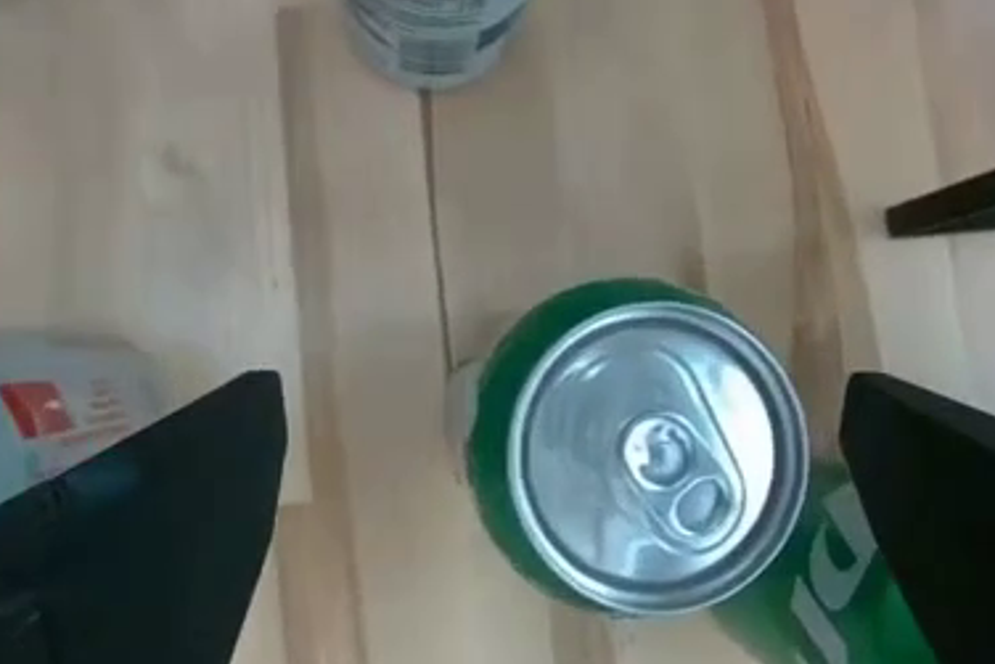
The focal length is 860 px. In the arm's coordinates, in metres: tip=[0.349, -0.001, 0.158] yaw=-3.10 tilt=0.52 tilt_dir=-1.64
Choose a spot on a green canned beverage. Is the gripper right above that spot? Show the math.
Green canned beverage: pixel (625, 414)
Where the gripper would land: (551, 411)
Offset right in the picture ≈ 0.013 m
Offset up in the picture ≈ -0.001 m
Picture right, in the arm's axes = (cos(yaw), sin(yaw)) = (cos(-3.10), sin(-3.10)) = (-0.999, -0.042)
Picture up, in the arm's axes = (-sin(yaw), cos(yaw)) = (0.042, -0.999)
Move = offset right · picture right + offset up · picture up = 0.013 · (-0.999, -0.042) + (-0.001) · (0.042, -0.999) = (-0.013, 0.000) m
Target = tip + move = (0.349, -0.001) + (-0.013, 0.000) = (0.336, -0.001) m
Distance to move = √((-0.013)² + 0.000²) = 0.013 m
Lined up (within 0.02 m)? 0.013 < 0.02, so yes
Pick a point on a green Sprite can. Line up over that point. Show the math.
Green Sprite can: pixel (824, 622)
Where the gripper would land: (551, 411)
Offset right in the picture ≈ 0.064 m
Offset up in the picture ≈ -0.046 m
Picture right, in the arm's axes = (cos(yaw), sin(yaw)) = (cos(-3.10), sin(-3.10)) = (-0.999, -0.042)
Picture up, in the arm's axes = (-sin(yaw), cos(yaw)) = (0.042, -0.999)
Move = offset right · picture right + offset up · picture up = 0.064 · (-0.999, -0.042) + (-0.046) · (0.042, -0.999) = (-0.066, 0.043) m
Target = tip + move = (0.349, -0.001) + (-0.066, 0.043) = (0.283, 0.042) m
Distance to move = √((-0.066)² + 0.043²) = 0.079 m
Lined up before moving (within 0.02 m)? 0.079 ≥ 0.02, so no
